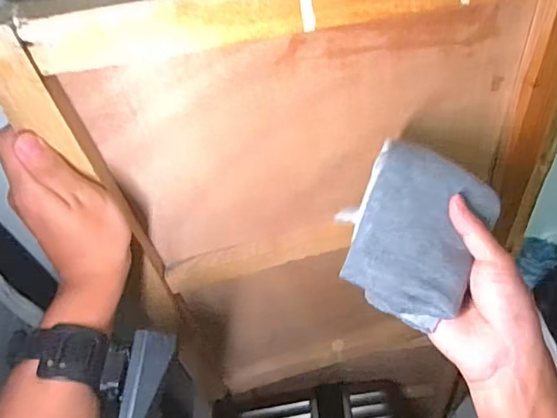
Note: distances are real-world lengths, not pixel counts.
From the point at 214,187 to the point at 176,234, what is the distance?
0.223ft

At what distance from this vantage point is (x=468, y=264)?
0.34m

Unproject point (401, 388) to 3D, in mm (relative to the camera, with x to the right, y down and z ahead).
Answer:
(219, 319, 844)

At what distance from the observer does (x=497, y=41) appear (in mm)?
371

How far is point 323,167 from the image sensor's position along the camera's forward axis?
17.36 inches

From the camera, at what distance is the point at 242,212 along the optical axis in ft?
1.54

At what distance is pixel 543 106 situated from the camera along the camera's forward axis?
39.7cm

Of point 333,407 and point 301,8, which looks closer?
point 301,8

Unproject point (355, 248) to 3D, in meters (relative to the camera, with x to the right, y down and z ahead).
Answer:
(0.058, 0.029, 0.363)

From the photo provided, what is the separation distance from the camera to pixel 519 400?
1.000ft

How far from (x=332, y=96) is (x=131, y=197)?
18.5cm

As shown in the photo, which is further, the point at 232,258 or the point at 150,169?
the point at 232,258

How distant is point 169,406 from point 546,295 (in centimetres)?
55.8

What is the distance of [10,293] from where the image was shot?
1.712ft

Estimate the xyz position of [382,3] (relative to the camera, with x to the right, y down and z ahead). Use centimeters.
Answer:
(6.8, -13.1, 31.1)

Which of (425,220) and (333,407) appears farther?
(333,407)

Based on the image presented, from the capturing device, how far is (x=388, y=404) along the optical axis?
831 millimetres

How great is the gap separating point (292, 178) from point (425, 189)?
134 mm

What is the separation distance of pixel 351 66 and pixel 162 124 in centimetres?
14.7

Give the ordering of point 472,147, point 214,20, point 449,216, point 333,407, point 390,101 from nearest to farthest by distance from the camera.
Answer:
point 214,20, point 449,216, point 390,101, point 472,147, point 333,407

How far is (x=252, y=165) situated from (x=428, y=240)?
0.17 metres

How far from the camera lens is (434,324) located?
339 millimetres

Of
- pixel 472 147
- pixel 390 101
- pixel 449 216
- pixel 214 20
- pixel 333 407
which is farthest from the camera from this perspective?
pixel 333 407
